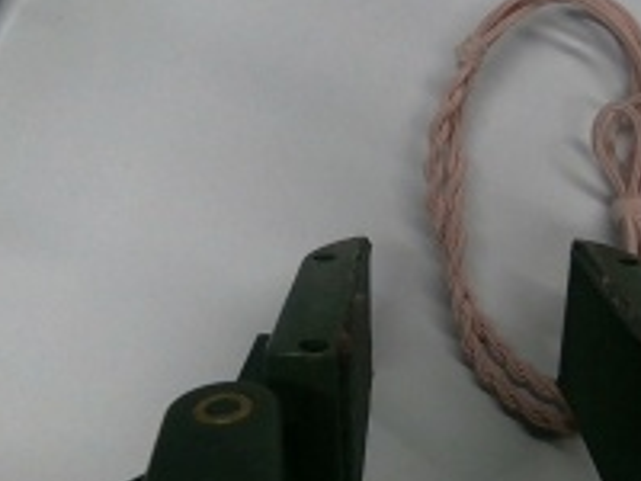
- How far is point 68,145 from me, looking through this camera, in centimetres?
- About 12.1 centimetres
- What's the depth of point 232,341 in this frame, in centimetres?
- About 11.3 centimetres
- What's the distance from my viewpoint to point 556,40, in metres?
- About 0.118 metres
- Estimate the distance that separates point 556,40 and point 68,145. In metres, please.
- About 0.084 metres
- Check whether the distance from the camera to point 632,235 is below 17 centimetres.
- Yes
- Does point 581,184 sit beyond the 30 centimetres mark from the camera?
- No
